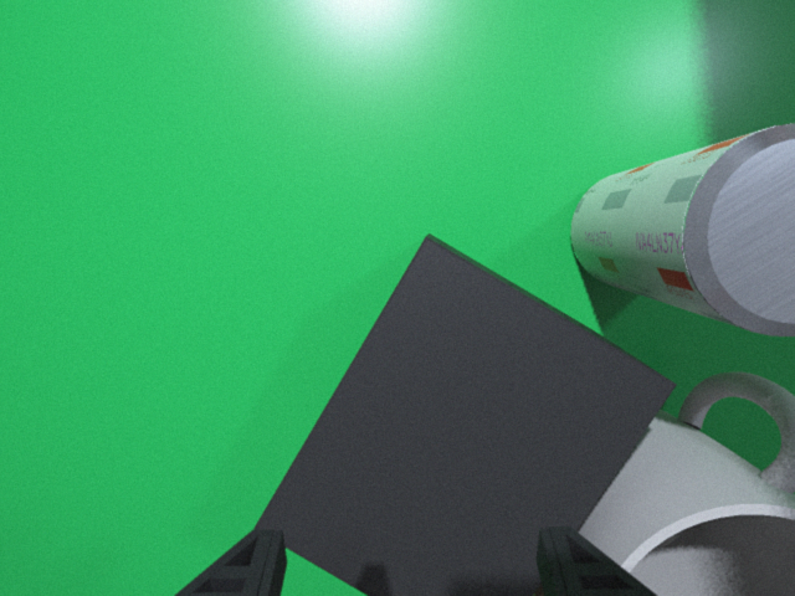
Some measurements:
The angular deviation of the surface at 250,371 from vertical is 90°.
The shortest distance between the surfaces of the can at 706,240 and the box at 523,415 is 21 millimeters.
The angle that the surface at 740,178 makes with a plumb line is 90°.
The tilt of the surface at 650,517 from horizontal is 90°.
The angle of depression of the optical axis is 82°.
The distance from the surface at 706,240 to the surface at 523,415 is 76 millimeters.
